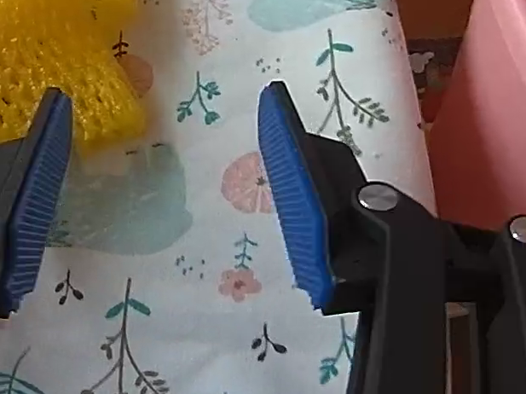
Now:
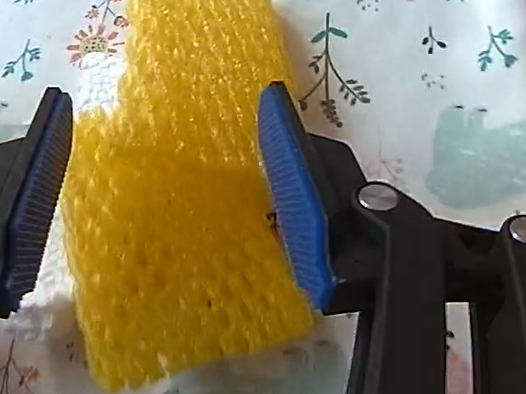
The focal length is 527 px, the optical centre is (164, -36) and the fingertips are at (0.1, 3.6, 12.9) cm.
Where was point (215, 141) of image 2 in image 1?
out of view
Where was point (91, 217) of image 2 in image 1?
out of view
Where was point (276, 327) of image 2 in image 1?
[108, 117]
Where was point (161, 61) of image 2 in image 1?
out of view
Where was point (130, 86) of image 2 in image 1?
out of view
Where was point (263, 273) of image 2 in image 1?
[97, 74]
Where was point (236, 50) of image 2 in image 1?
out of view
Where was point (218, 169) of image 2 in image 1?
out of view
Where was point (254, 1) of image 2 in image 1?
out of view
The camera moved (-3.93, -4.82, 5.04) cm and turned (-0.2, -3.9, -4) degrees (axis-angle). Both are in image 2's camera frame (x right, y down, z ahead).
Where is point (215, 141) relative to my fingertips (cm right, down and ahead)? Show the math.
Match in image 1: out of view, so can't triangulate
Depth by eye ~ 13.5 cm
Right of the camera ~ 1.4 cm
Down from the camera ~ 4.7 cm
Offset = (right, down, depth) - fingertips = (1.4, 4.7, 13.5) - (0.1, 3.6, 12.9) = (1.3, 1.1, 0.6) cm
Between the fingers? maybe
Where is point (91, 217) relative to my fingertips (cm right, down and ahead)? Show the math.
Match in image 1: out of view, so can't triangulate
Depth by eye ~ 12.4 cm
Right of the camera ~ -1.9 cm
Down from the camera ~ 6.6 cm
Offset = (right, down, depth) - fingertips = (-1.9, 6.6, 12.4) - (0.1, 3.6, 12.9) = (-2.0, 3.0, -0.5) cm
Between the fingers? no
